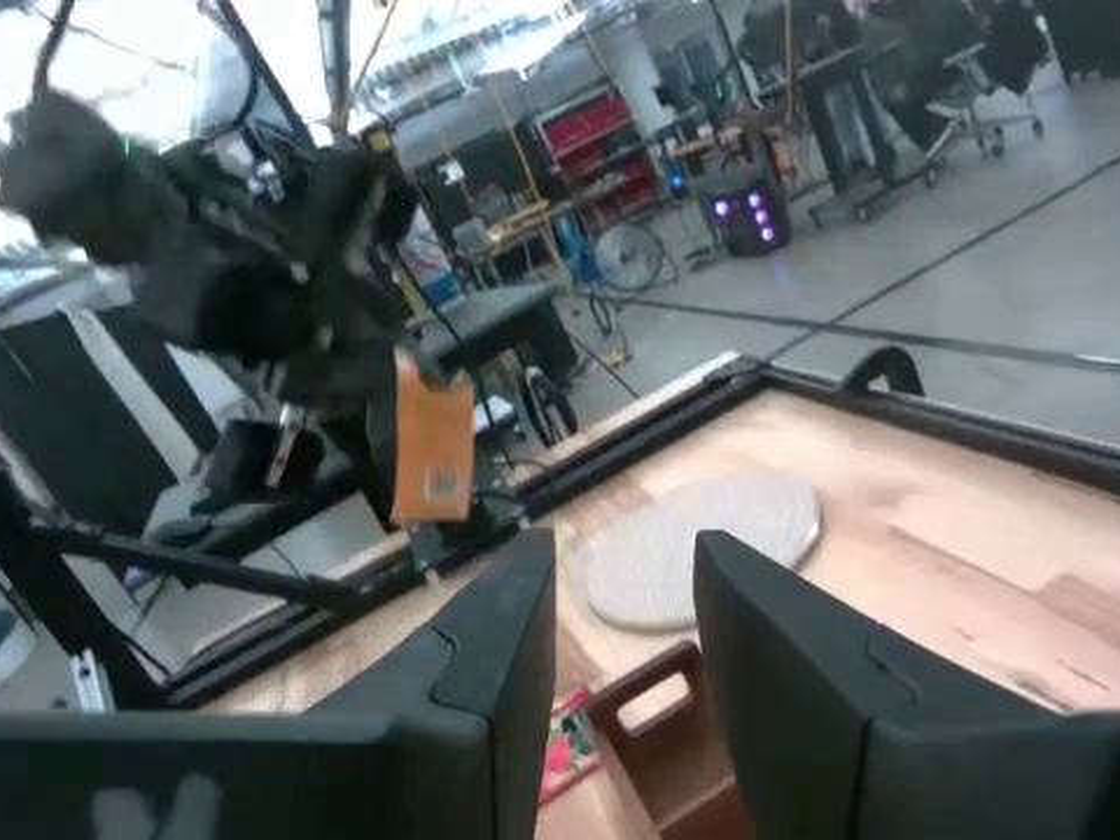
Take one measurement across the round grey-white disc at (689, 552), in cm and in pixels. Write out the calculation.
Real size ≈ 19.7 cm
Edges: (594, 608), (808, 484)
Size in the image = sqrt((808 - 594)^2 + (608 - 484)^2) = 247 px
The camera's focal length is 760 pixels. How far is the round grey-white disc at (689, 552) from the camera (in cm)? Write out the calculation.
Distance from the camera = focal length * real size / size in the image = 760 * 19.7 / 247 = 60.6 cm
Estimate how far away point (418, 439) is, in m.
0.37
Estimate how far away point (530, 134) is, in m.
4.82
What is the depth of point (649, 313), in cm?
497.6
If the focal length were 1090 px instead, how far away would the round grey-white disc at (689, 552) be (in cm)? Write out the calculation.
Distance from the camera = focal length * real size / size in the image = 1090 * 19.7 / 247 = 86.9 cm
